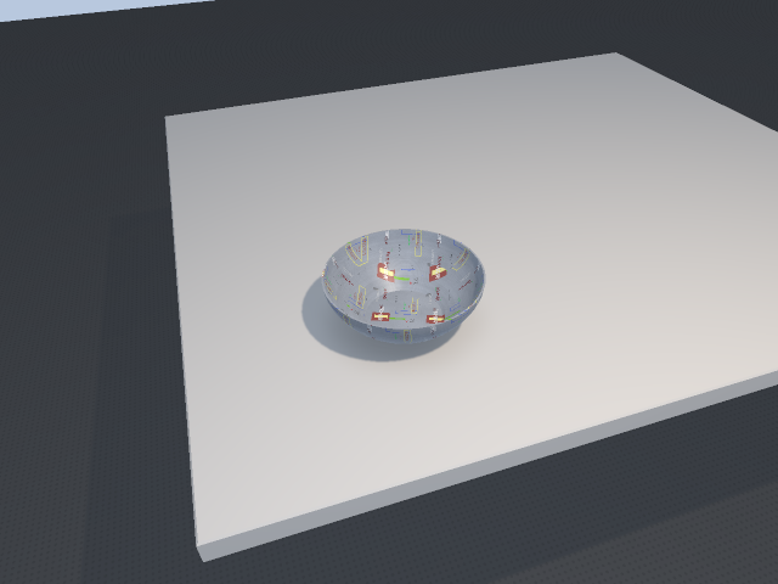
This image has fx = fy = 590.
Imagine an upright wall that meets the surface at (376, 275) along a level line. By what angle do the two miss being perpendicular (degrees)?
Approximately 44 deg
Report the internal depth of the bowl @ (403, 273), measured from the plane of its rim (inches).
Approximately 2.3 in
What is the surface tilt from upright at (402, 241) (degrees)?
Approximately 22 deg
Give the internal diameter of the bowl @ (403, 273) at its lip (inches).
Approximately 6.9 in
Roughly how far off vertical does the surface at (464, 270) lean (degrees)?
Approximately 31 deg
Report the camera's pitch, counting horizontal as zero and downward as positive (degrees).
Approximately 39 deg
